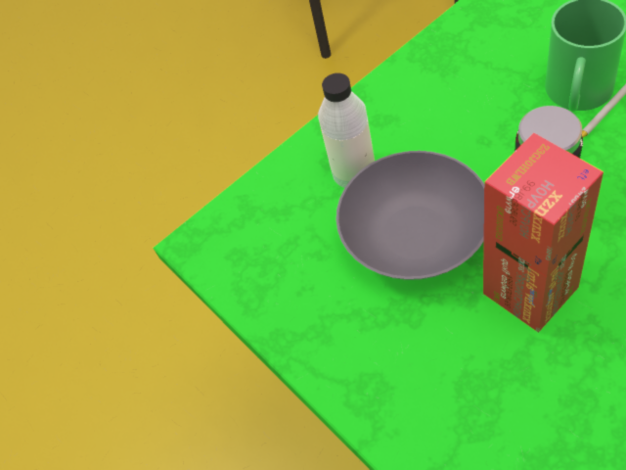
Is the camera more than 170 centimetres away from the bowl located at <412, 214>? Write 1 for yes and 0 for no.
0
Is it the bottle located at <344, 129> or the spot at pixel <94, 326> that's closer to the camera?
the bottle located at <344, 129>
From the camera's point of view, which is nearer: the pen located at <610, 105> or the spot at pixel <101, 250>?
the pen located at <610, 105>
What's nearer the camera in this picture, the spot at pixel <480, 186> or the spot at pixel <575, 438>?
the spot at pixel <575, 438>
